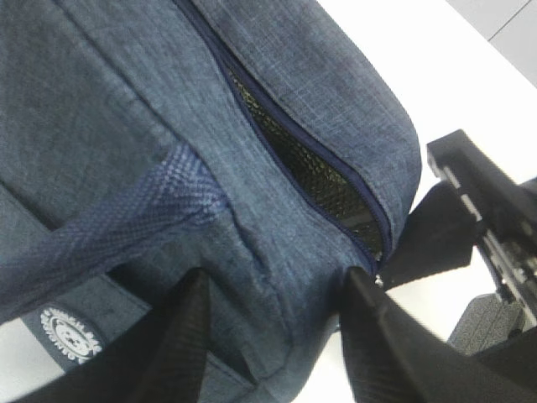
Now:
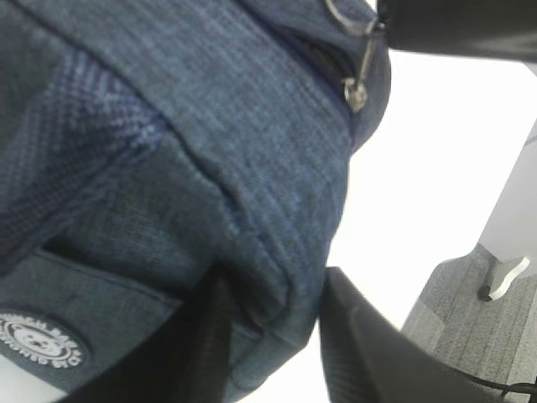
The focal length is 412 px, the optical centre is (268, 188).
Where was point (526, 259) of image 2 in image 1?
out of view
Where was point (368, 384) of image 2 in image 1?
on the gripper
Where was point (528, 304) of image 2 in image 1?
out of view
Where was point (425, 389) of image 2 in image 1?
on the gripper
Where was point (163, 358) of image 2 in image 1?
on the gripper
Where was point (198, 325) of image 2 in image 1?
on the gripper
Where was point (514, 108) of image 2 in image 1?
out of view
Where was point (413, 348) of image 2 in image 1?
on the gripper
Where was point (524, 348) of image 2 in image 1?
out of view
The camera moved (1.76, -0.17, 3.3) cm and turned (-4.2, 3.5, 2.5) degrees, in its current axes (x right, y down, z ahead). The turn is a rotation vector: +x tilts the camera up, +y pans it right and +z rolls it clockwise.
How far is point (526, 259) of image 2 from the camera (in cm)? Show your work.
Same point in image 1: out of view, so can't triangulate
Estimated depth ≈ 142.3 cm
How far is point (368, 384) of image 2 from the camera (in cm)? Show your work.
Same point in image 1: it moves with the camera, so can't triangulate
Estimated depth ≈ 6.6 cm
